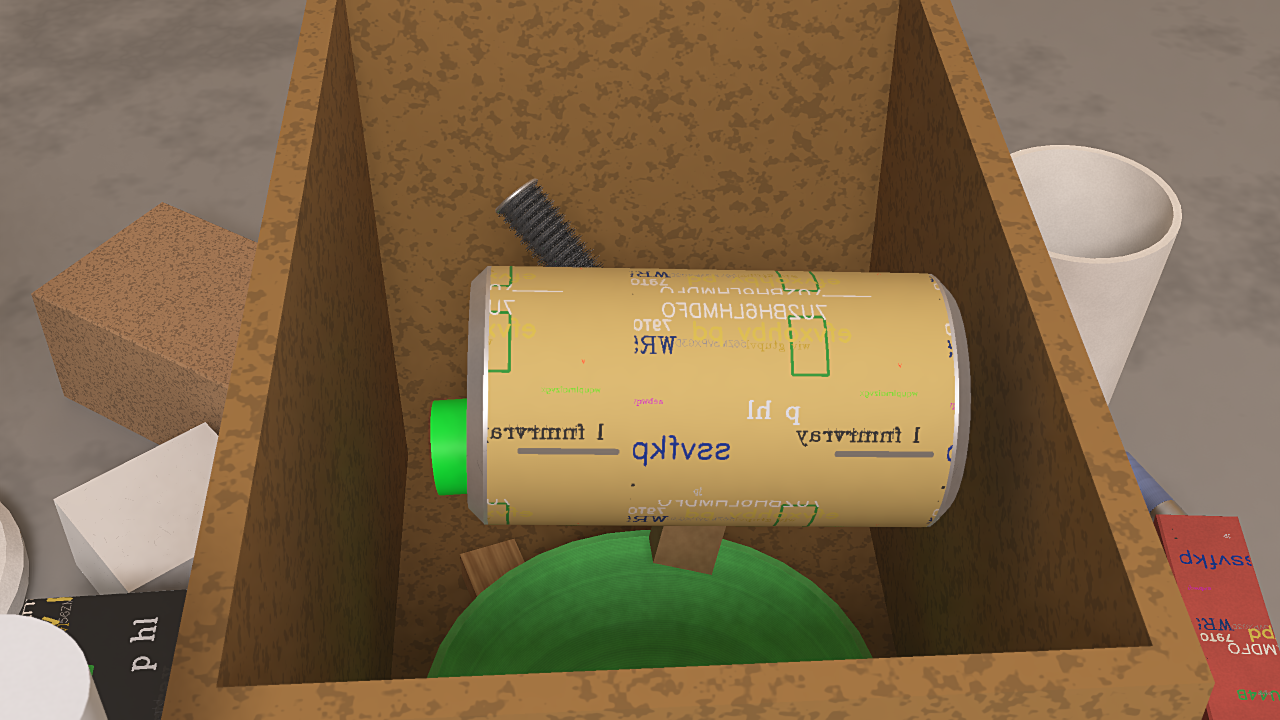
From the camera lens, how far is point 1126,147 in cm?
83.5

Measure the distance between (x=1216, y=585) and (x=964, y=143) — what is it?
0.18 meters

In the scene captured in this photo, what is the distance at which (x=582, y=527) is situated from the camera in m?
0.64

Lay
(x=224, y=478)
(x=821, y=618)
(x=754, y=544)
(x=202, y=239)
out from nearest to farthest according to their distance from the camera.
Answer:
1. (x=224, y=478)
2. (x=821, y=618)
3. (x=754, y=544)
4. (x=202, y=239)

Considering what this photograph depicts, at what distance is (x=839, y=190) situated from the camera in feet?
1.94

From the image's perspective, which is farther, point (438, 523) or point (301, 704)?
point (438, 523)

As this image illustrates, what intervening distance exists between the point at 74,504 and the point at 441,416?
0.18 meters

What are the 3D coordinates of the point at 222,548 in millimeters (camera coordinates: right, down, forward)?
(-87, 39, 339)

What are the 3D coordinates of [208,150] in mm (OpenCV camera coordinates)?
(-221, -107, 837)

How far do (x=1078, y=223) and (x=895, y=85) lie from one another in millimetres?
137

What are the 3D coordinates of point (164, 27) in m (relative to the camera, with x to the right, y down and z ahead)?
(-0.270, -0.189, 0.929)

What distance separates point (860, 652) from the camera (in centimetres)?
54.0

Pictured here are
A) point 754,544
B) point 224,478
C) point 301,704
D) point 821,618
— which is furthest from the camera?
point 754,544

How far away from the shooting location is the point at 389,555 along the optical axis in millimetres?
592

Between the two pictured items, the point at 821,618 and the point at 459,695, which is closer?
the point at 459,695

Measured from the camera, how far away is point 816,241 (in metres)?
0.60

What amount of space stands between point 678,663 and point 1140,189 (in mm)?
252

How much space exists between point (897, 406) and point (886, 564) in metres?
0.22

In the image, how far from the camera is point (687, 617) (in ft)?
1.91

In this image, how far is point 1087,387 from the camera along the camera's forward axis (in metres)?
0.38

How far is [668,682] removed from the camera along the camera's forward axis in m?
0.31

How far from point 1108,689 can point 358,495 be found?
0.895 ft
